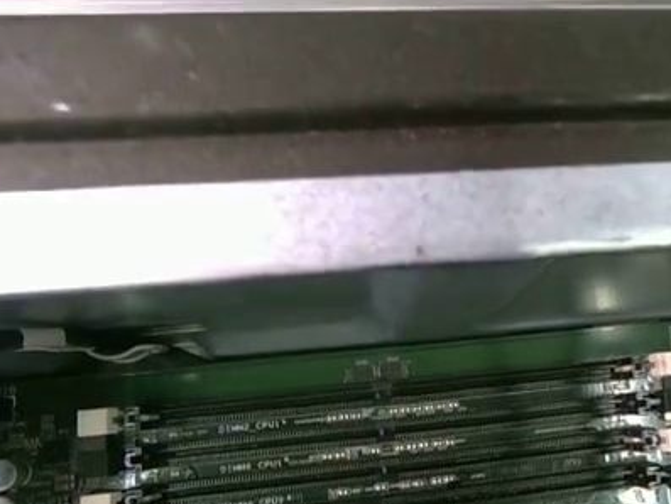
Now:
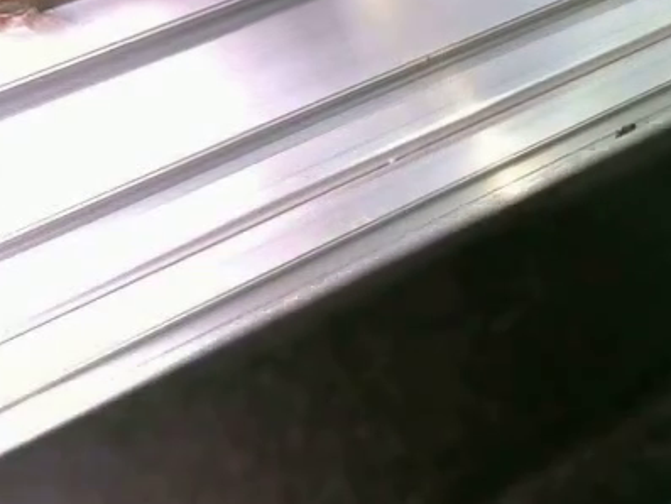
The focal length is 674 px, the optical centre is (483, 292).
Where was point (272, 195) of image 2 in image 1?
hidden
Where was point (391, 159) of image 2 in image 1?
hidden
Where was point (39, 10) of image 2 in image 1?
out of view
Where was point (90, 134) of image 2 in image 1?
hidden
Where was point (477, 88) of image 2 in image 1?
hidden
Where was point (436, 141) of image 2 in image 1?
hidden
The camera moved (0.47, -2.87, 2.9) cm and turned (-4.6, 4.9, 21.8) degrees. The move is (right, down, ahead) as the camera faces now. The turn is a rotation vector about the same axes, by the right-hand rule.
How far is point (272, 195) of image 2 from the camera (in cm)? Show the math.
In image 1: hidden, so can't triangulate
Estimated depth: about 19.1 cm
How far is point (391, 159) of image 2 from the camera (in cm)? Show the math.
In image 1: hidden, so can't triangulate
Estimated depth: about 19.8 cm
